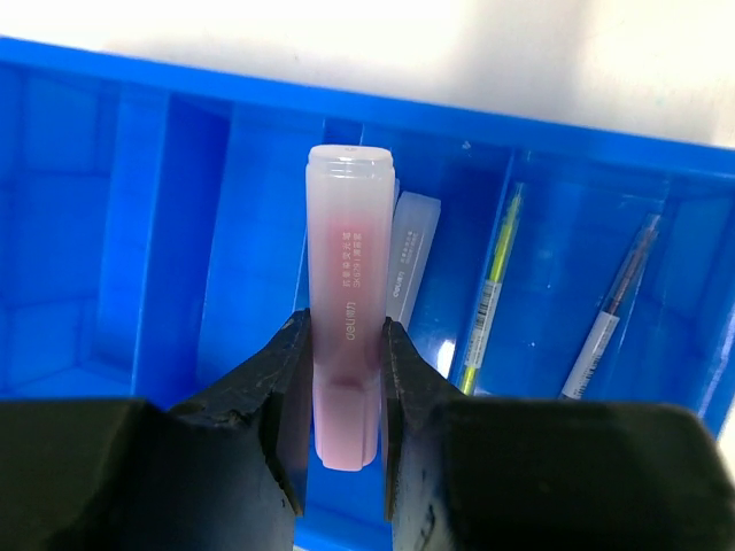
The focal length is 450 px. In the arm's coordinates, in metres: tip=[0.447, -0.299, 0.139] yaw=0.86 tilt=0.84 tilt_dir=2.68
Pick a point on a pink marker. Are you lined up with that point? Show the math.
Pink marker: at (342, 287)
Where the gripper would land if lowered vertically: (349, 330)
Offset right in the picture ≈ 0.004 m
Offset up in the picture ≈ 0.015 m
Picture right, in the arm's axes = (cos(yaw), sin(yaw)) = (cos(0.86), sin(0.86)) = (0.652, 0.758)
Picture up, in the arm's axes = (-sin(yaw), cos(yaw)) = (-0.758, 0.652)
Move = offset right × picture right + offset up × picture up = 0.004 × (0.652, 0.758) + 0.015 × (-0.758, 0.652) = (-0.009, 0.013) m
New position = tip + move = (0.447, -0.299) + (-0.009, 0.013) = (0.438, -0.286) m
Length of the move = √((-0.009)² + 0.013²) = 0.016 m
Lined up (within 0.02 m)? 0.016 < 0.02, so yes
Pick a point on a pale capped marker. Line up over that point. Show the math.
Pale capped marker: at (408, 258)
Where the gripper would land if lowered vertically: (349, 330)
Offset right in the picture ≈ 0.002 m
Offset up in the picture ≈ 0.020 m
Picture right, in the arm's axes = (cos(yaw), sin(yaw)) = (cos(0.86), sin(0.86)) = (0.652, 0.758)
Picture up, in the arm's axes = (-sin(yaw), cos(yaw)) = (-0.758, 0.652)
Move = offset right × picture right + offset up × picture up = 0.002 × (0.652, 0.758) + 0.020 × (-0.758, 0.652) = (-0.014, 0.015) m
New position = tip + move = (0.447, -0.299) + (-0.014, 0.015) = (0.433, -0.284) m
Length of the move = √((-0.014)² + 0.015²) = 0.021 m
Already lined up (within 0.02 m)? 0.021 ≥ 0.02, so no
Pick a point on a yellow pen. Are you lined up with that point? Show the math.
Yellow pen: at (494, 287)
Where the gripper would land if lowered vertically: (349, 330)
Offset right in the picture ≈ 0.047 m
Offset up in the picture ≈ 0.006 m
Picture right, in the arm's axes = (cos(yaw), sin(yaw)) = (cos(0.86), sin(0.86)) = (0.652, 0.758)
Picture up, in the arm's axes = (-sin(yaw), cos(yaw)) = (-0.758, 0.652)
Move = offset right × picture right + offset up × picture up = 0.047 × (0.652, 0.758) + 0.006 × (-0.758, 0.652) = (0.026, 0.040) m
New position = tip + move = (0.447, -0.299) + (0.026, 0.040) = (0.473, -0.259) m
Length of the move = √(0.026² + 0.040²) = 0.048 m
Lined up (within 0.02 m)? 0.048 ≥ 0.02, so no
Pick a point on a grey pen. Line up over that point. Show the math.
Grey pen: at (614, 303)
Where the gripper would land if lowered vertically: (349, 330)
Offset right in the picture ≈ 0.106 m
Offset up in the picture ≈ -0.001 m
Picture right, in the arm's axes = (cos(yaw), sin(yaw)) = (cos(0.86), sin(0.86)) = (0.652, 0.758)
Picture up, in the arm's axes = (-sin(yaw), cos(yaw)) = (-0.758, 0.652)
Move = offset right × picture right + offset up × picture up = 0.106 × (0.652, 0.758) + (-0.001) × (-0.758, 0.652) = (0.070, 0.080) m
New position = tip + move = (0.447, -0.299) + (0.070, 0.080) = (0.517, -0.219) m
Length of the move = √(0.070² + 0.080²) = 0.106 m
Already lined up (within 0.02 m)? 0.106 ≥ 0.02, so no
